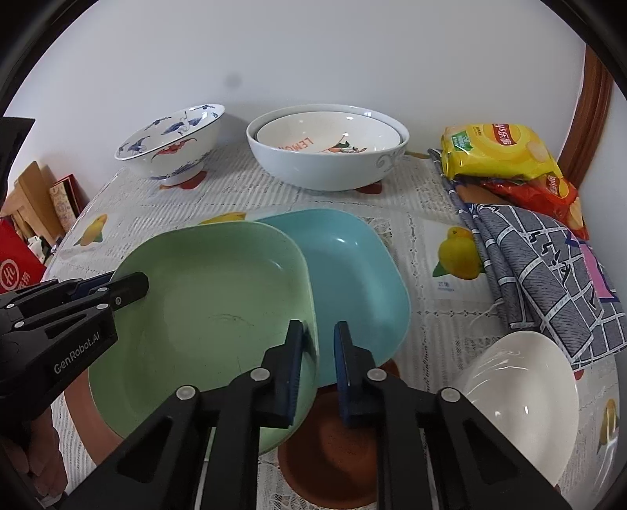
blue plate (x, y): column 353, row 275
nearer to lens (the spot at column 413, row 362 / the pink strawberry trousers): pink strawberry trousers not visible
camera depth of the spot at column 434, row 135 (cm): 34
distance from camera to the brown plate at column 333, row 451 (cm): 11
